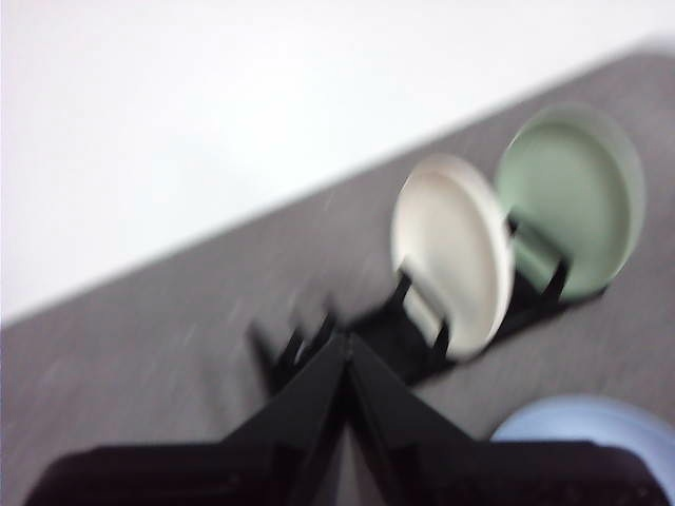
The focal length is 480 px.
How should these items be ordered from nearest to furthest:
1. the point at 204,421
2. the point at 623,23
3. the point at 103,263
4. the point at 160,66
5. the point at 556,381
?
the point at 556,381, the point at 204,421, the point at 160,66, the point at 103,263, the point at 623,23

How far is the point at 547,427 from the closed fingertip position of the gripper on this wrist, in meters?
0.412

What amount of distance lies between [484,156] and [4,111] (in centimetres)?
69.9

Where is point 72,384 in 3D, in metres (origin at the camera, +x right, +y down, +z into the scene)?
(-0.358, 0.172, 0.632)

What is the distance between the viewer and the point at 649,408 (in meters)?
0.467

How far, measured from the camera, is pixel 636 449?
432 millimetres

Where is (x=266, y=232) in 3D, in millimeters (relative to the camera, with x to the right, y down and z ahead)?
(-131, -35, 793)

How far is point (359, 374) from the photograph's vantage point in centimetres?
10.4

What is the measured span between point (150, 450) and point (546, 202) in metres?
0.583

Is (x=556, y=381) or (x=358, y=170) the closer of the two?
(x=556, y=381)

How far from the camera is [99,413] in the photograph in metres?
0.588

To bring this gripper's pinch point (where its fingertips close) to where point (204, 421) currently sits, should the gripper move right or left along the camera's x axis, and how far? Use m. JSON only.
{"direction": "left", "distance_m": 0.163}

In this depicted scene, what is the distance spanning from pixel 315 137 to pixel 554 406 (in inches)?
21.30

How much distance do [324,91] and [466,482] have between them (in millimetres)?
761

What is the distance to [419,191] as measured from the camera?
546 mm

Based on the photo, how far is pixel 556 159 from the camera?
1.798ft

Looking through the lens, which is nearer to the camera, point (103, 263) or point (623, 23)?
point (103, 263)

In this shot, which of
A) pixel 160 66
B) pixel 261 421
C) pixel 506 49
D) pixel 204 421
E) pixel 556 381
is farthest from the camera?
pixel 506 49

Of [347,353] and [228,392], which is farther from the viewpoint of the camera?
[228,392]

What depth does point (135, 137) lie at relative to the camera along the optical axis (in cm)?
68.6

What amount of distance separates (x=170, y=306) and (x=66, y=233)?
0.194 metres

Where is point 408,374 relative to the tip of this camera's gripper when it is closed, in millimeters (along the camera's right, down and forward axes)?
(69, 104, 406)

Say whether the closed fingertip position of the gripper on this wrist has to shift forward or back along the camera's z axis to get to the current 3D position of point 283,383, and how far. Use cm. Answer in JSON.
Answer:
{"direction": "forward", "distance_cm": 41.5}

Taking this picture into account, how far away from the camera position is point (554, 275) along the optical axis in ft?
1.772

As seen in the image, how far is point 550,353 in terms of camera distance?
531mm

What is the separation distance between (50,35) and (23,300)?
406 mm

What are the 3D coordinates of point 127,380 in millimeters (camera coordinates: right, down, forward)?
(-280, 163, 619)
